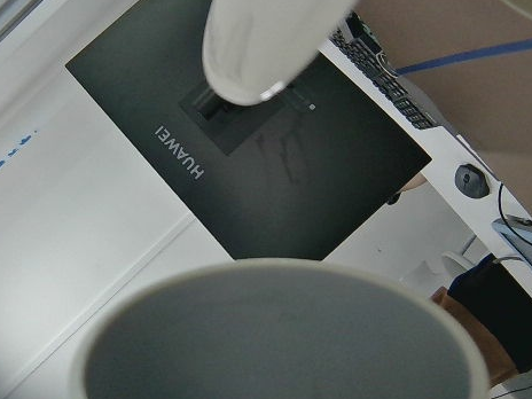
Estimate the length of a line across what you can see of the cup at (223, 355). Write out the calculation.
Real size ~ 10.0 cm
Endpoints: (76, 355), (479, 355)
Size in the image = 479 - 76 = 403 px
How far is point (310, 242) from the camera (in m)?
0.774
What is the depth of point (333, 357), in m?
0.152
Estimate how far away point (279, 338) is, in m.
0.155
